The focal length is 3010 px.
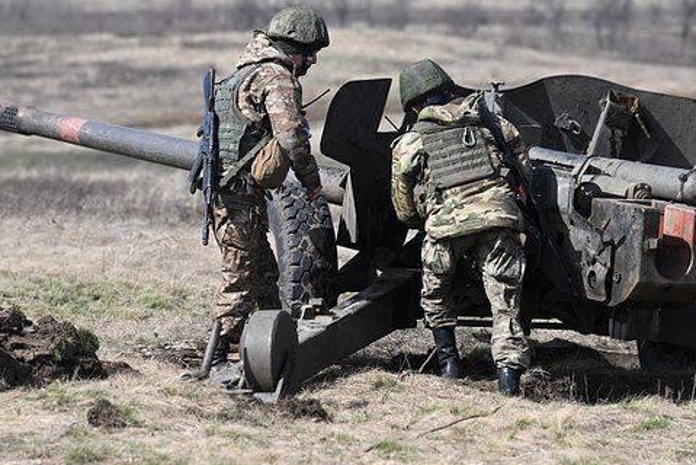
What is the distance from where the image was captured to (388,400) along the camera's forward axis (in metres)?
15.0

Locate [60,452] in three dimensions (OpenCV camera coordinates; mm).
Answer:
(-1174, 899, 12264)

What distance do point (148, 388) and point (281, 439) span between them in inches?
76.9

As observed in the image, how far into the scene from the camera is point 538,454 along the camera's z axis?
13.0 metres

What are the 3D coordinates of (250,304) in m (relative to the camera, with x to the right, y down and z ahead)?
(-0.53, 0.39, 16.50)

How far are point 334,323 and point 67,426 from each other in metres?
2.77

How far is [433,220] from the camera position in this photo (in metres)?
15.7

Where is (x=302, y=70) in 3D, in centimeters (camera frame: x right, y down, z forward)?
(-24, -87, 1609)

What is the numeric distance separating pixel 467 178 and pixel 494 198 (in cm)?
18

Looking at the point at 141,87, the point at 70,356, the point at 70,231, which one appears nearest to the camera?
the point at 70,356

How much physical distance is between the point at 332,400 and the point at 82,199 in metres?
17.0

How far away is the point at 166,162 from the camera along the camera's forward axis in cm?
1957

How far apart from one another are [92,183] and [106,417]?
2320 centimetres

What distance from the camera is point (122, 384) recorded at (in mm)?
15373

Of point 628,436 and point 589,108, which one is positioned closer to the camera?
point 628,436

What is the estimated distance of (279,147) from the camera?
15559mm

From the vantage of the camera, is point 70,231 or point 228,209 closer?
point 228,209

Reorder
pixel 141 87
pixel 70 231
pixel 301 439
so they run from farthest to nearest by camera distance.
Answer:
pixel 141 87
pixel 70 231
pixel 301 439

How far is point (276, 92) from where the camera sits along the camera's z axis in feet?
50.8

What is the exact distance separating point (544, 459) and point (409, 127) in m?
4.06

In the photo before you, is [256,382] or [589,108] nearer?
[256,382]

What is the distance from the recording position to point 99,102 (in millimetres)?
60960

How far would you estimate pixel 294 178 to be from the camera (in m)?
17.8
